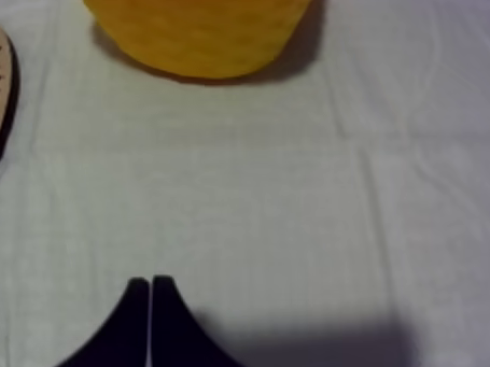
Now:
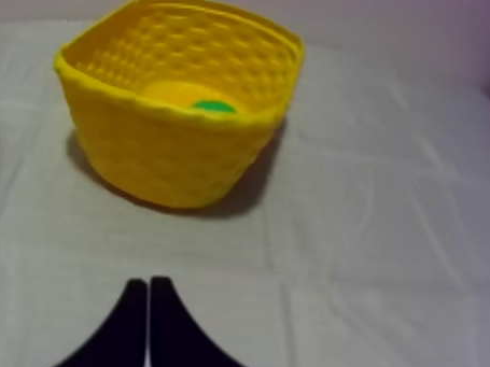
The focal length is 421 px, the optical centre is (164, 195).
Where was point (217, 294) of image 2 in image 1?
[288, 171]
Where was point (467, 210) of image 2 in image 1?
out of view
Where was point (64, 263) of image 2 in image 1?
[116, 168]
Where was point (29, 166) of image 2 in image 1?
[57, 68]
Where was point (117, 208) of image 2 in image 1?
[162, 91]
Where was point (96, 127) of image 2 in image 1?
[114, 14]
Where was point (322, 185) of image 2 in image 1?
[383, 27]
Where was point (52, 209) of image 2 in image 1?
[91, 110]
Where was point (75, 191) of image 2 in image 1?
[112, 82]
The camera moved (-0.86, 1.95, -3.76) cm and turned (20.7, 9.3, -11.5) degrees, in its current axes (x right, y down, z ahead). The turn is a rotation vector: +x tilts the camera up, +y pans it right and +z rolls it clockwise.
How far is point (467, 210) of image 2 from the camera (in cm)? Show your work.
Match in image 1: out of view, so can't triangulate
Estimated depth: about 37.9 cm
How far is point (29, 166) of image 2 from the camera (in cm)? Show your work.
Match in image 1: (57, 68)
Lens distortion: too large to triangulate
Estimated depth: about 36.1 cm
